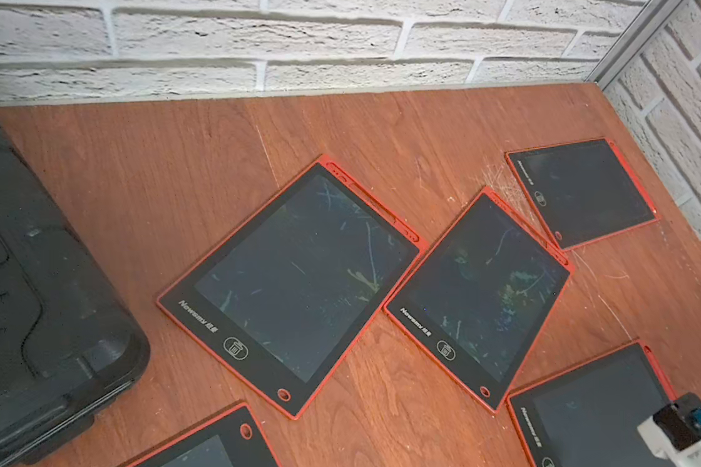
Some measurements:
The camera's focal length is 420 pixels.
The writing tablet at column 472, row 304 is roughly 0.141 meters across.
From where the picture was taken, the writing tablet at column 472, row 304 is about 0.439 meters away.
